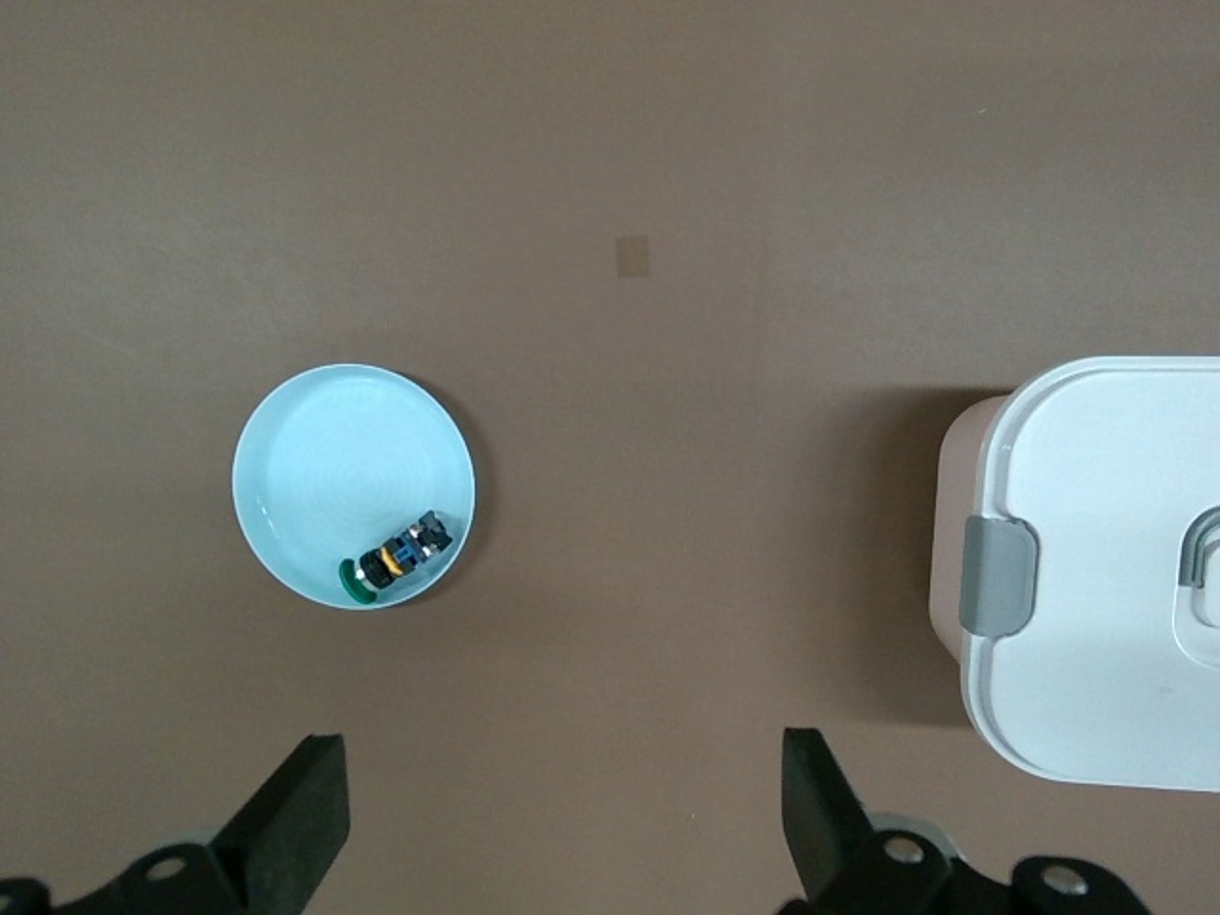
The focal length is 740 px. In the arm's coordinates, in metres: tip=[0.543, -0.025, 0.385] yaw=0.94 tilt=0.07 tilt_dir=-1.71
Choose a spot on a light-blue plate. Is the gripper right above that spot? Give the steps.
Light-blue plate: pixel (349, 448)
Spot straight below the gripper: (633, 486)
Error right in the picture ≈ -0.214 m
Error up in the picture ≈ 0.032 m
Picture right, in the arm's axes = (cos(yaw), sin(yaw)) = (cos(0.94), sin(0.94)) = (0.590, 0.808)
Picture up, in the arm's axes = (-sin(yaw), cos(yaw)) = (-0.808, 0.590)
Move = error right × picture right + error up × picture up = -0.214 × (0.590, 0.808) + 0.032 × (-0.808, 0.590) = (-0.152, -0.154) m
Target = tip + move = (0.543, -0.025) + (-0.152, -0.154) = (0.391, -0.179) m
Distance to move = √((-0.152)² + (-0.154)²) = 0.216 m
Lined up (within 0.02 m)? 0.216 ≥ 0.02, so no
